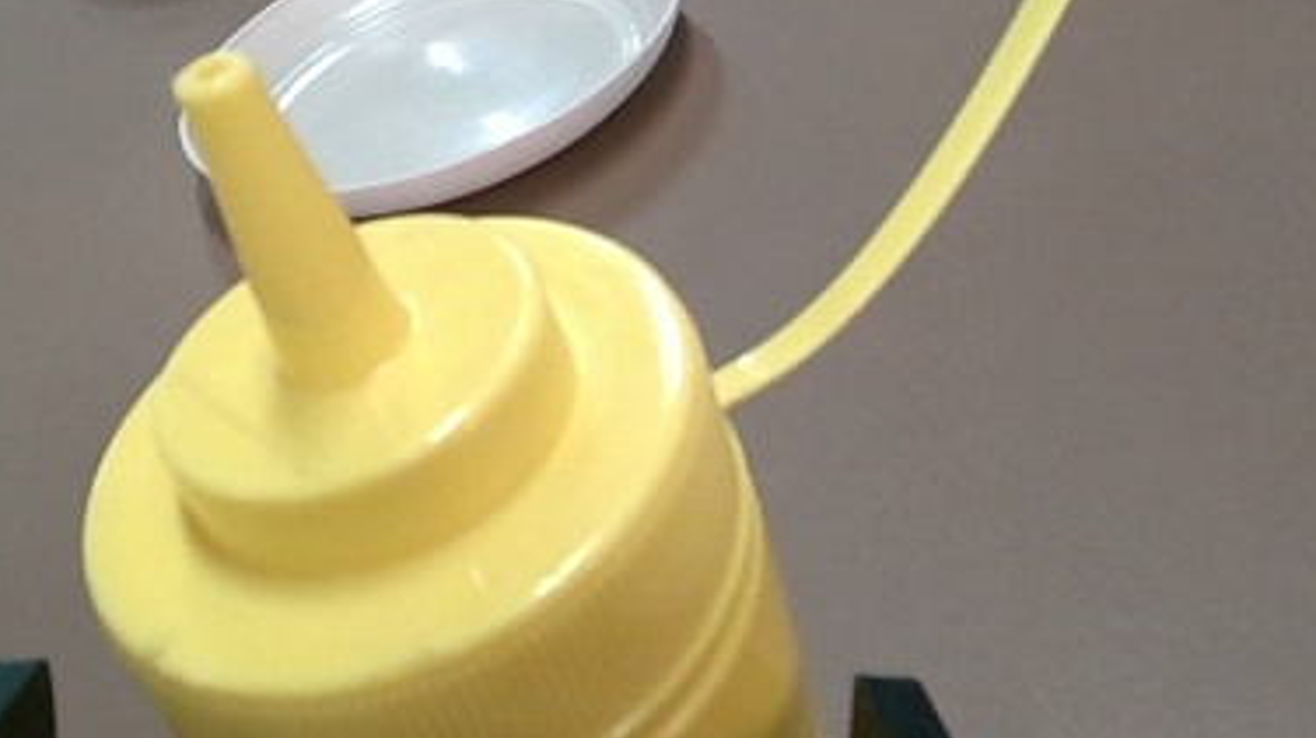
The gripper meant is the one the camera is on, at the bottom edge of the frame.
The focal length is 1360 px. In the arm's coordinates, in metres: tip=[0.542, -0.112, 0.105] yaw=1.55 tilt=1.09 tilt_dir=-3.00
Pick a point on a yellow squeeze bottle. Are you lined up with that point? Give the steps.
Yellow squeeze bottle: pixel (432, 575)
Where the gripper would land, going straight down: (465, 704)
Error right in the picture: about 0.019 m (as if seen from straight overhead; perspective puts the point's pixel left of the landing spot)
Error up in the picture: about -0.032 m (as if seen from straight overhead; perspective puts the point's pixel above the landing spot)
Picture right, in the arm's axes = (cos(yaw), sin(yaw)) = (cos(1.55), sin(1.55)) = (0.021, 1.000)
Picture up, in the arm's axes = (-sin(yaw), cos(yaw)) = (-1.000, 0.021)
Move = error right * picture right + error up * picture up = 0.019 * (0.021, 1.000) + (-0.032) * (-1.000, 0.021) = (0.032, 0.018) m
New position = tip + move = (0.542, -0.112) + (0.032, 0.018) = (0.574, -0.094) m
Length of the move = sqrt(0.032^2 + 0.018^2) = 0.037 m
Lined up (within 0.02 m)? 0.037 >= 0.02, so no
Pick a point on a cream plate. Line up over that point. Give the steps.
Cream plate: pixel (449, 57)
Where the gripper would land, going straight down: (465, 704)
Error right in the picture: about -0.060 m
Error up in the picture: about 0.369 m
Picture right, in the arm's axes = (cos(yaw), sin(yaw)) = (cos(1.55), sin(1.55)) = (0.021, 1.000)
Picture up, in the arm's axes = (-sin(yaw), cos(yaw)) = (-1.000, 0.021)
Move = error right * picture right + error up * picture up = -0.060 * (0.021, 1.000) + 0.369 * (-1.000, 0.021) = (-0.370, -0.052) m
New position = tip + move = (0.542, -0.112) + (-0.370, -0.052) = (0.172, -0.164) m
Length of the move = sqrt((-0.370)^2 + (-0.052)^2) = 0.374 m
Already lined up (within 0.02 m)? 0.374 >= 0.02, so no
